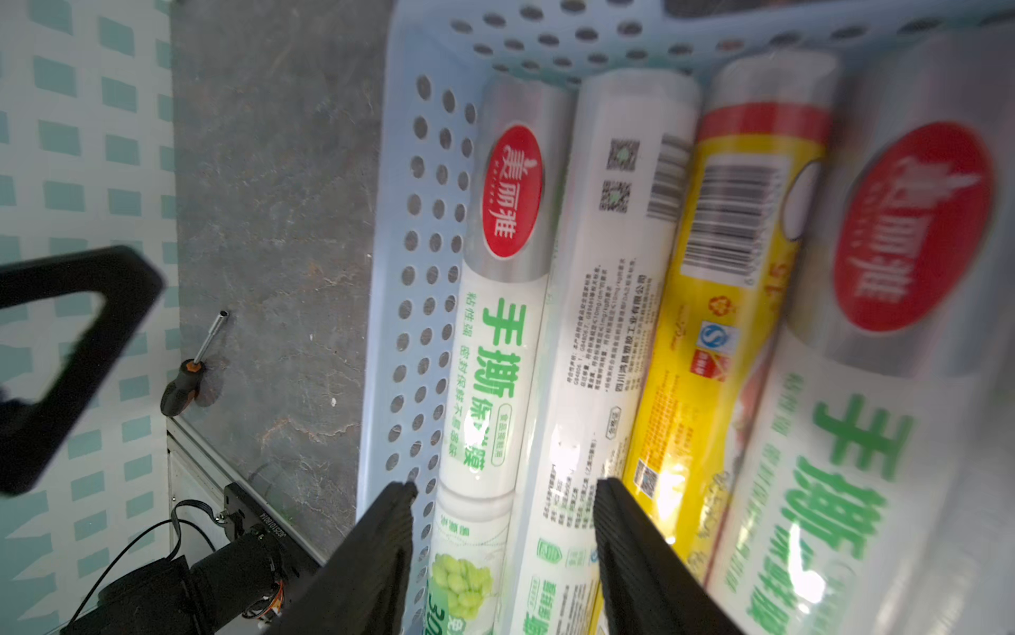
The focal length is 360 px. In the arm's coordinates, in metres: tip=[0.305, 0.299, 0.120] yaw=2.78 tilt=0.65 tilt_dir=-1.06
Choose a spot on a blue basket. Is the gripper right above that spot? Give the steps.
Blue basket: pixel (456, 43)
Spot straight below the gripper: (582, 426)
Gap right in the picture ≈ -0.050 m
Gap up in the picture ≈ 0.152 m
Picture right, in the arm's axes = (cos(yaw), sin(yaw)) = (cos(2.78), sin(2.78)) = (-0.935, 0.354)
Picture up, in the arm's axes = (-sin(yaw), cos(yaw)) = (-0.354, -0.935)
Move = gap right × picture right + gap up × picture up = -0.050 × (-0.935, 0.354) + 0.152 × (-0.354, -0.935) = (-0.007, -0.160) m
Goal = tip + move = (0.305, 0.299) + (-0.007, -0.160) = (0.298, 0.139) m
Distance to move = √((-0.007)² + (-0.160)²) = 0.160 m
Lined up (within 0.02 m)? 0.160 ≥ 0.02, so no
